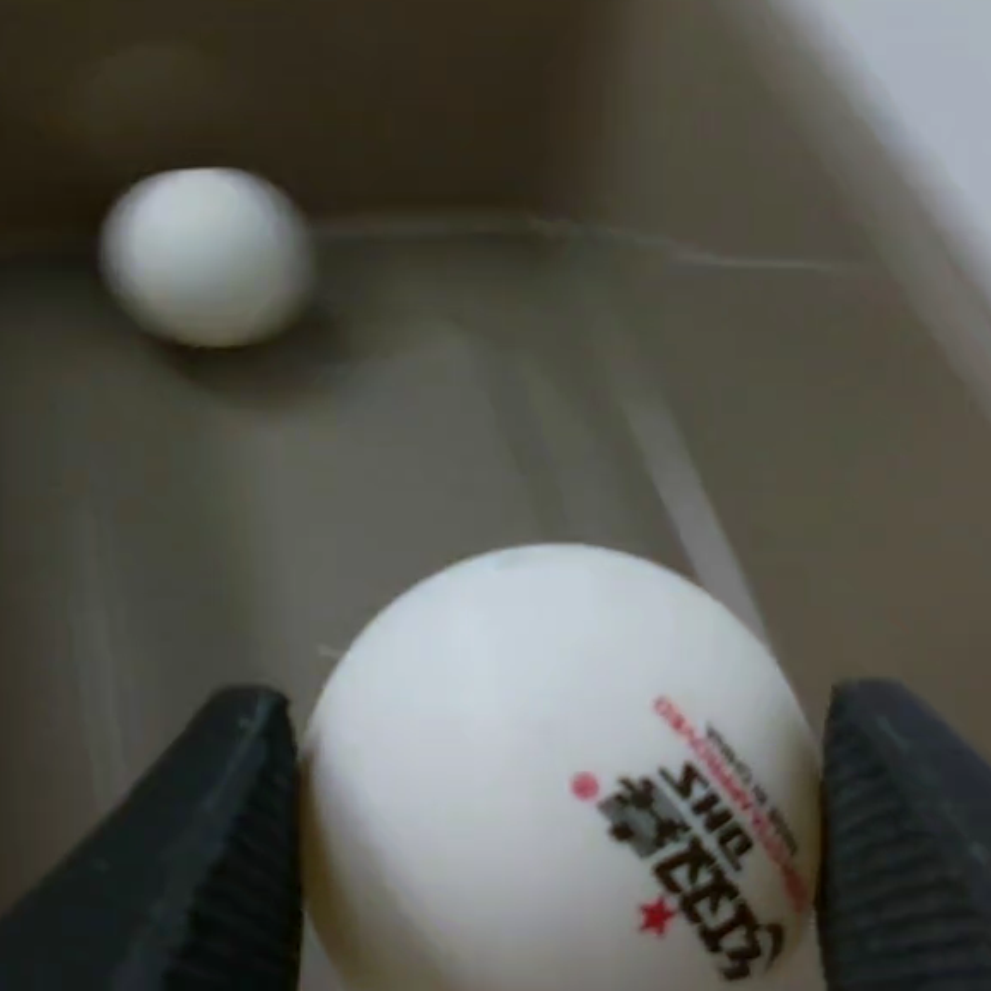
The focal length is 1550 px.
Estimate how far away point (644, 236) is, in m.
0.367
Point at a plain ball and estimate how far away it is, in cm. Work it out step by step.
Location: (203, 237)
Endpoints: (100, 258), (311, 258)
Apparent span = 311 - 100 = 211 px
Physical span ≈ 4.8 cm
Depth = focal length × physical span / apparent span = 1550 × 4.8 / 211 = 35.3 cm
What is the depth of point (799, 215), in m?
0.306
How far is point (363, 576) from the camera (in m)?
0.326
